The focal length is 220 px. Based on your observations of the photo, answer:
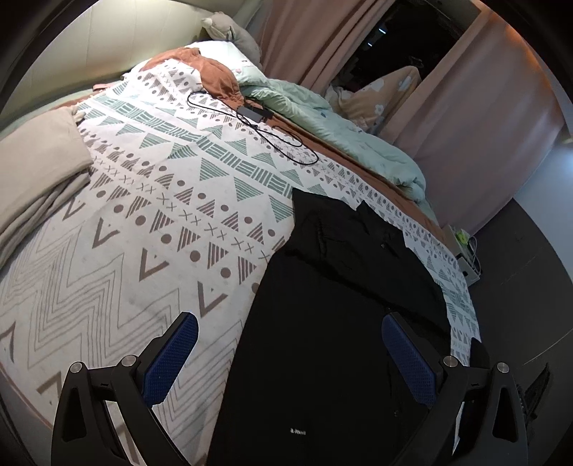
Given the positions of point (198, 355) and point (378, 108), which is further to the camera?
point (378, 108)

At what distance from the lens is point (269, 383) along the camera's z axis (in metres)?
0.200

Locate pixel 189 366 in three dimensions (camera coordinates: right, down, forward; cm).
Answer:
(-9.9, 11.7, 18.2)

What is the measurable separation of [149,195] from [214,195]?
116 mm

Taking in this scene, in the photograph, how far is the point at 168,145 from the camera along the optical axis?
1.207 ft

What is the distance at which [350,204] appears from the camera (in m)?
0.599

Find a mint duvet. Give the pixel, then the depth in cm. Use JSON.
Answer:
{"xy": [340, 129], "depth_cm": 104.5}

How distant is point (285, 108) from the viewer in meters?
0.839

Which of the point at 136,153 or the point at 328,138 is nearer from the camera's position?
the point at 136,153

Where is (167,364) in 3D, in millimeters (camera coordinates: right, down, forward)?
(-48, 46, 70)

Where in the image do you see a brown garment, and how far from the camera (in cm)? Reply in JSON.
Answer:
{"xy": [211, 75], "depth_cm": 59.5}

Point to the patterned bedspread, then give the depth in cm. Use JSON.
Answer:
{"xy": [150, 200], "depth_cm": 26.9}

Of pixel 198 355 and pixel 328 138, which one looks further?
pixel 328 138

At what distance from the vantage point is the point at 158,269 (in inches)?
8.85

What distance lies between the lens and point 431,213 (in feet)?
3.970

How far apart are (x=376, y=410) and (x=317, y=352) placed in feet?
0.438

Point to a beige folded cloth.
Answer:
(39, 161)

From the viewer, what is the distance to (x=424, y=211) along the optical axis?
3.670 ft

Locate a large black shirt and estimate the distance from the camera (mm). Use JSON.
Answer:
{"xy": [333, 315], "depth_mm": 307}

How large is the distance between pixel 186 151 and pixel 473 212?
6.819 feet

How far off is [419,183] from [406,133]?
16.56 inches

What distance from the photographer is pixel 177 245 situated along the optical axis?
0.257m
